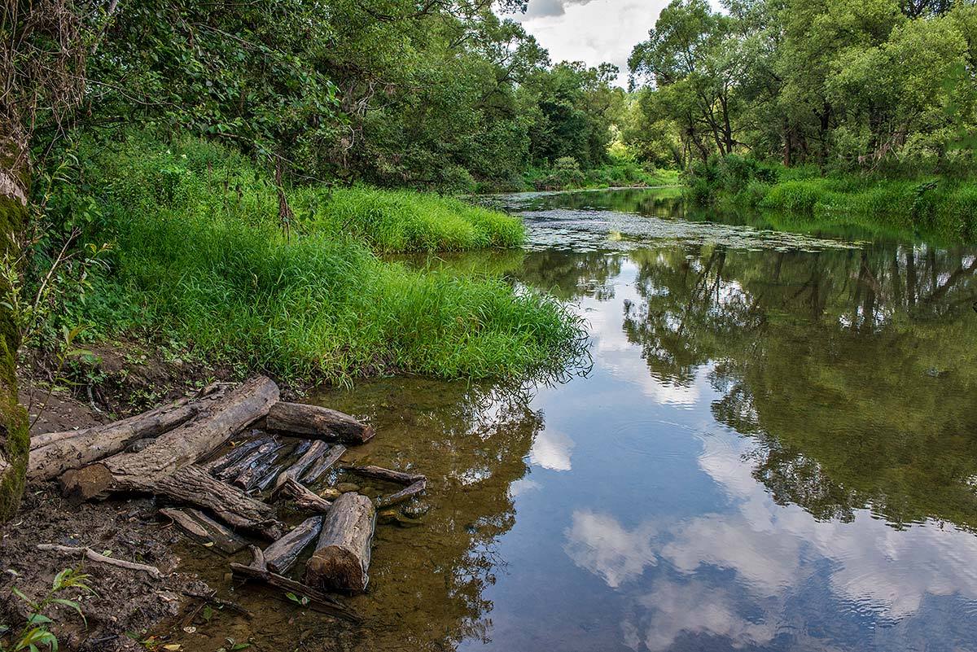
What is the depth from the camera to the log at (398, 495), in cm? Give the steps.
Edge pixels: (376, 508), (426, 484)
Actual size parallel to the image plane: about 38.4 cm
Size in pixels = sqrt((426 - 376)^2 + (508 - 484)^2) = 55 px
Focal length: about 620 px
Depth = focal length * actual size / size in pixels = 620 * 38.4 / 55 = 432.9 cm
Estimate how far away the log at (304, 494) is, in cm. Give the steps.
Edge pixels: (279, 480), (329, 509)
Actual size parallel to the image plane: about 37.5 cm
Size in pixels = sqrt((329 - 279)^2 + (509 - 480)^2) = 58 px
Depth = focal length * actual size / size in pixels = 620 * 37.5 / 58 = 400.9 cm
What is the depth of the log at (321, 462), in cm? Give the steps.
Edge pixels: (302, 483), (343, 445)
Actual size parallel to the image plane: about 41.1 cm
Size in pixels = sqrt((343 - 302)^2 + (483 - 445)^2) = 56 px
Depth = focal length * actual size / size in pixels = 620 * 41.1 / 56 = 455.0 cm
